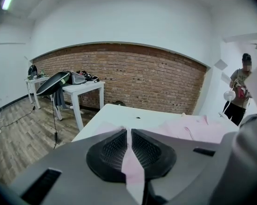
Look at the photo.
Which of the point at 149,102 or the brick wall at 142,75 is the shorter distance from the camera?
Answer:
the brick wall at 142,75
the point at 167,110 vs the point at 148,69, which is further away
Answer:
the point at 167,110
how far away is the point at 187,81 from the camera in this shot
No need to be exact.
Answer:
approx. 4 ft
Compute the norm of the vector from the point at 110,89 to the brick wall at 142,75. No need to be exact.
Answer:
approx. 2 ft
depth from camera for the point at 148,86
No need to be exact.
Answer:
approx. 4 ft
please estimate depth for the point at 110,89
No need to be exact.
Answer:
approx. 4 ft
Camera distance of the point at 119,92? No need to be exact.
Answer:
approx. 4 ft
